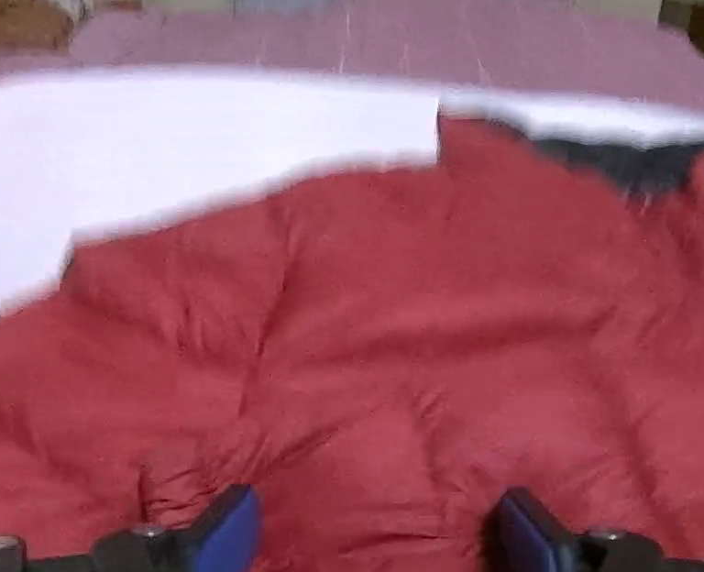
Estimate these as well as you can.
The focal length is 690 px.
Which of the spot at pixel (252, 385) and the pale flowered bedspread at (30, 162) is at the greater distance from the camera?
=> The pale flowered bedspread at (30, 162)
